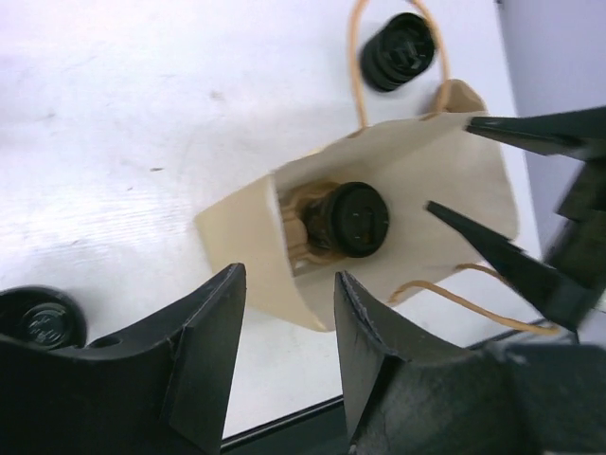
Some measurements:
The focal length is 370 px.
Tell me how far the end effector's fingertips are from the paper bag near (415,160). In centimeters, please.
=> about 29.3 centimetres
